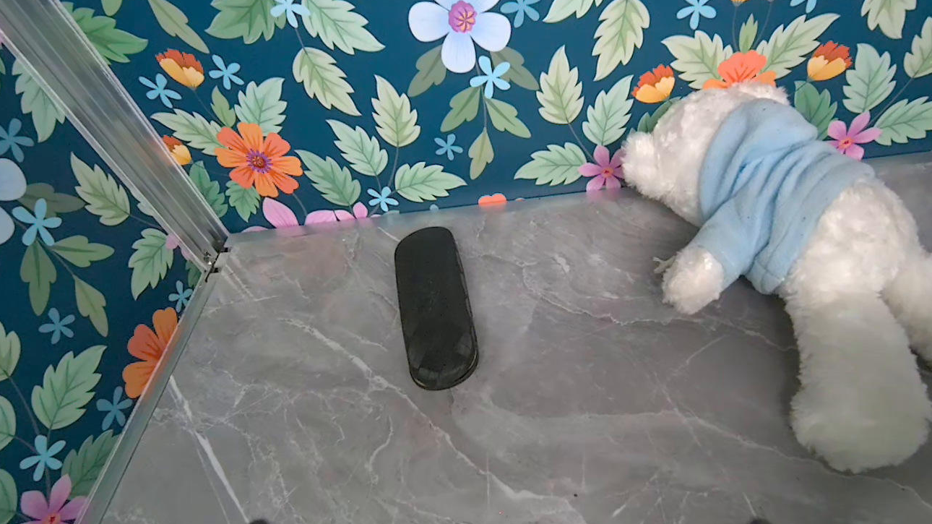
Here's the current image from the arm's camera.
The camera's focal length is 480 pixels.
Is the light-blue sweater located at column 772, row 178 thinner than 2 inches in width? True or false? false
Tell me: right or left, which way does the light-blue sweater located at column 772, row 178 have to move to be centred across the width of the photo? left
